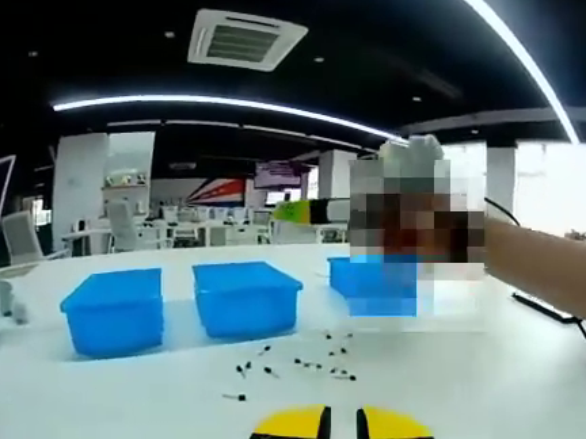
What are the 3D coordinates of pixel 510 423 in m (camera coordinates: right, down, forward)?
(0.156, 0.142, 0.121)

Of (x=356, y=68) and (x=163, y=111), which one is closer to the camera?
(x=356, y=68)

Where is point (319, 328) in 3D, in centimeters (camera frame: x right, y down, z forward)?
(3.1, 13.1, 32.6)

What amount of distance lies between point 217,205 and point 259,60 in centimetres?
312.2

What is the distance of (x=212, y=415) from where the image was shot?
0.160 metres

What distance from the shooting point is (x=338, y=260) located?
0.510 metres

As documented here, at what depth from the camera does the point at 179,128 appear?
481.5 cm

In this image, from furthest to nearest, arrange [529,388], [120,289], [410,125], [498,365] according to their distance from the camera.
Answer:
[410,125] → [120,289] → [498,365] → [529,388]

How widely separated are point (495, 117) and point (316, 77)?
263.1cm

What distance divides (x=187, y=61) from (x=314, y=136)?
306.9cm

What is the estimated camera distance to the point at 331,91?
142.62 inches

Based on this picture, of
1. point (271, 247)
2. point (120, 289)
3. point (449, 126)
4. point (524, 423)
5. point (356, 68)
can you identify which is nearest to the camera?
point (524, 423)

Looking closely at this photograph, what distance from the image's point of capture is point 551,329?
0.909ft

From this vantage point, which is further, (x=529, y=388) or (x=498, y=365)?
(x=498, y=365)

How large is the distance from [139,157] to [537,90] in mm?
5114

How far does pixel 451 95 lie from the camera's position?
10.402 ft

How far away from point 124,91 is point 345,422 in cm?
422.1

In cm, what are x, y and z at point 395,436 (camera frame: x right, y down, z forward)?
(3.1, 6.9, 6.7)

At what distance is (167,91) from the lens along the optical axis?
3356mm

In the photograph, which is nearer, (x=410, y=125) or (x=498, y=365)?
(x=498, y=365)

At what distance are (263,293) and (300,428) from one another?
237mm

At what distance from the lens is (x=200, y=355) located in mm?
249

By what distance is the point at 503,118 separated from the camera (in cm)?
316.9
